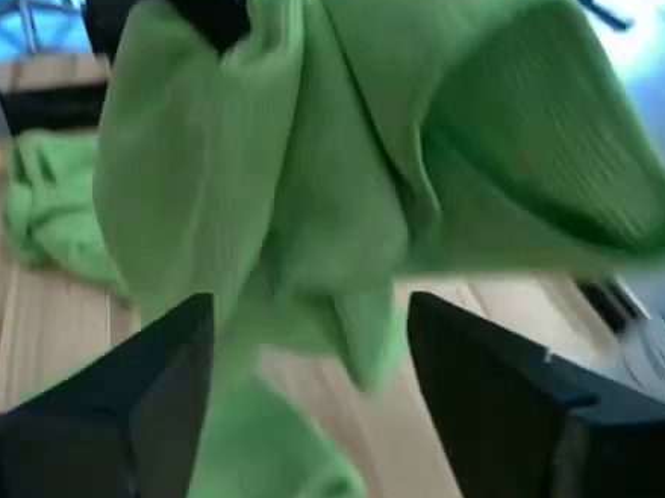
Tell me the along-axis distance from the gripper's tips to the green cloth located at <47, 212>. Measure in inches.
12.6 in
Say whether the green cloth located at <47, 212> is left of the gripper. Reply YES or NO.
YES
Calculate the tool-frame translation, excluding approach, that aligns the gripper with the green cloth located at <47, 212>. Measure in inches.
left 8.3 in and down 3.3 in
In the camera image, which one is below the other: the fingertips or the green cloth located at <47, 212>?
the fingertips
